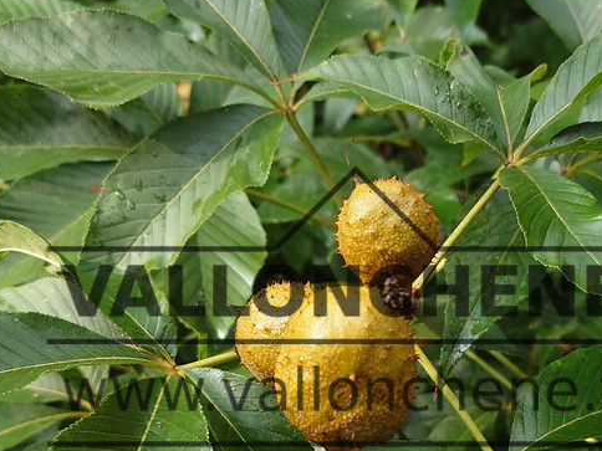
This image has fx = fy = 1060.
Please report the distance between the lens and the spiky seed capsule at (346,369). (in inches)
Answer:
10.7 inches
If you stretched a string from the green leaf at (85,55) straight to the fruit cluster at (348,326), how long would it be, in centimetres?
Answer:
11.4 centimetres
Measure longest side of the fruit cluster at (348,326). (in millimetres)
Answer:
72 millimetres
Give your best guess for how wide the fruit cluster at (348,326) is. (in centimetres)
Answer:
4.4 centimetres
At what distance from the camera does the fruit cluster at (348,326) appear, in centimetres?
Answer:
27.3 centimetres
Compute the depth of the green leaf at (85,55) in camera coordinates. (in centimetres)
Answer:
30.7 centimetres
